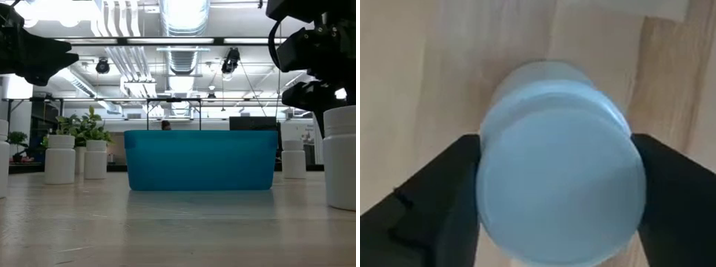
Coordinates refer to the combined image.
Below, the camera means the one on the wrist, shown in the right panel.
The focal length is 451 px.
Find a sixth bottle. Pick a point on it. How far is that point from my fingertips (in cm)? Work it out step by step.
Where the fingertips would meet: at (565, 160), depth: about 10.9 cm
Sixth bottle: at (560, 181), depth: about 9.2 cm
Ahead = object depth - fingertip depth = 9.2 - 10.9 = -1.7 cm
Right of the fingertips: about -0.3 cm
Down from the fingertips: about 0.1 cm
Straight-line distance = sqrt(ahead^2 + right^2 + down^2) = sqrt((-1.7)^2 + (-0.3)^2 + 0.1^2) = 1.7 cm
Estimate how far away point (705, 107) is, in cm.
15.6
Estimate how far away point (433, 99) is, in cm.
16.4
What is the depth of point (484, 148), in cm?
9.3
